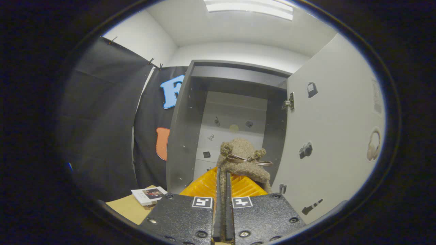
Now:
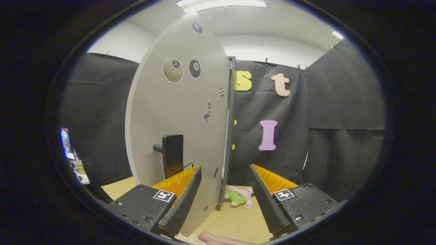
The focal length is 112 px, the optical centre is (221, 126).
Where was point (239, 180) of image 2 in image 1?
hidden
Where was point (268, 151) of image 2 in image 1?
hidden
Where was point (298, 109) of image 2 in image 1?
hidden
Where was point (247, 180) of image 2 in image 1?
hidden
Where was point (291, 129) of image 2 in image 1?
hidden
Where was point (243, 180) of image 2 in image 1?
hidden
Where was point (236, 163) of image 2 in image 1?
hidden
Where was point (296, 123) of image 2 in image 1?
hidden
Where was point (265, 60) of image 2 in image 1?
hidden
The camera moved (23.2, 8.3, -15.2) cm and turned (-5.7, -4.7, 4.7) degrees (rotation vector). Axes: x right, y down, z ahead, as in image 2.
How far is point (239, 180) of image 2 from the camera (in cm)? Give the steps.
Match in image 1: hidden, so can't triangulate
Estimated depth ≈ 106.0 cm
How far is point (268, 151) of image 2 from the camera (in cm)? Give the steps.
Match in image 1: hidden, so can't triangulate
Estimated depth ≈ 100.9 cm
